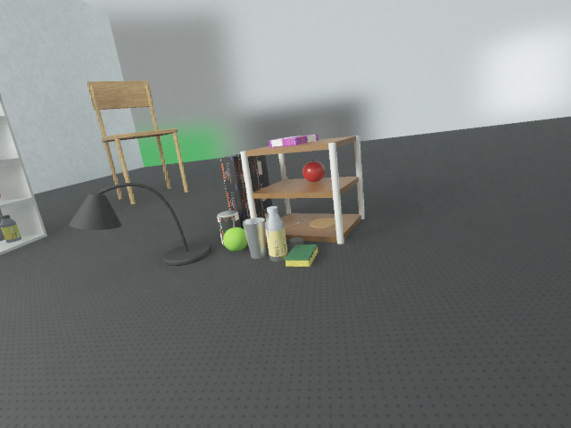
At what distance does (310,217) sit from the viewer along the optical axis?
1.280 metres

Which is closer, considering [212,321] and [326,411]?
[326,411]

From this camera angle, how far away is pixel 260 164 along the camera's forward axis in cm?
126.6

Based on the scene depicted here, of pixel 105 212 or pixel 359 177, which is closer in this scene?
pixel 105 212

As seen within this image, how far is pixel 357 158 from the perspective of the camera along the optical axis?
116.7cm

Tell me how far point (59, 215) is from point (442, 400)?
2.410m

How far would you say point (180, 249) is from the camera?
3.597 ft

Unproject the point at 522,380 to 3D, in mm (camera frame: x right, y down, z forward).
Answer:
(321, 226, 440)

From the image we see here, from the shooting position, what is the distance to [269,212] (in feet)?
3.001

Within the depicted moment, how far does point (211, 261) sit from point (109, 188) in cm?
36.3

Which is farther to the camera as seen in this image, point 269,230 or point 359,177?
point 359,177

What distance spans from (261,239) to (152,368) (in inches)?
18.73

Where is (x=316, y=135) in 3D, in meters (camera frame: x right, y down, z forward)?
(0.109, -0.276, 1.148)

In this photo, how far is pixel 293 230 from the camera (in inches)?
44.97

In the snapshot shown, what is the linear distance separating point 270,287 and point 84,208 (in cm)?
57.4

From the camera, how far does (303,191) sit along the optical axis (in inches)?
41.36

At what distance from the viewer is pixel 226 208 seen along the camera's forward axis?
5.607 feet

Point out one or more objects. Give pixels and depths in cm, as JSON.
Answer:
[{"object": "sponge", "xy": [302, 255], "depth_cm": 89.5}, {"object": "coaster", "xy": [323, 223], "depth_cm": 116.5}, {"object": "bottle", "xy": [276, 235], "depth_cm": 91.7}, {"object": "cup", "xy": [256, 236], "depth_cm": 95.3}]
